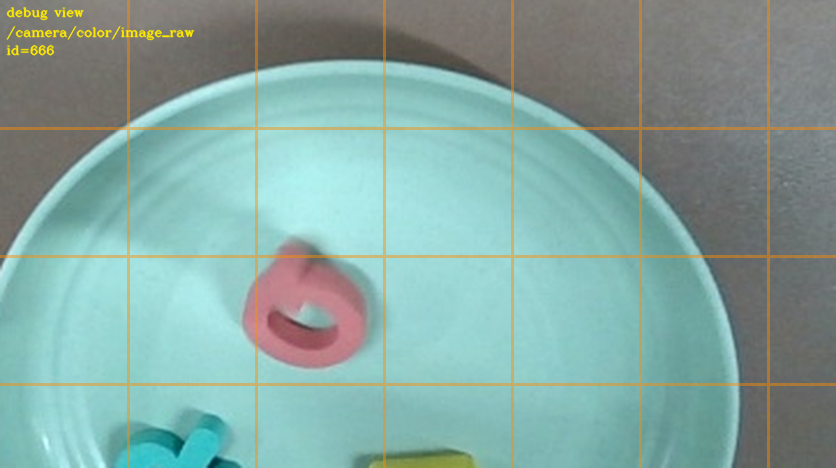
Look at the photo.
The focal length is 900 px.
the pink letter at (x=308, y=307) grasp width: 0.034 m
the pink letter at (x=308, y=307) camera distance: 0.247 m
